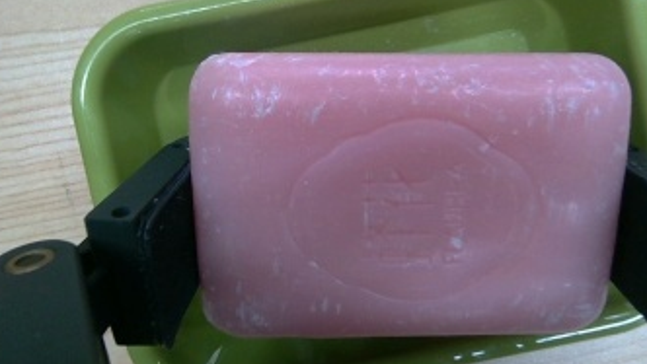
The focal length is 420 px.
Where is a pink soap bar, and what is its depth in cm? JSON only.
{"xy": [408, 176], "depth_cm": 7.1}
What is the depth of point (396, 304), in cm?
7.5
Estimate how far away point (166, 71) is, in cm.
10.8
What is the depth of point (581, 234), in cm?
7.3
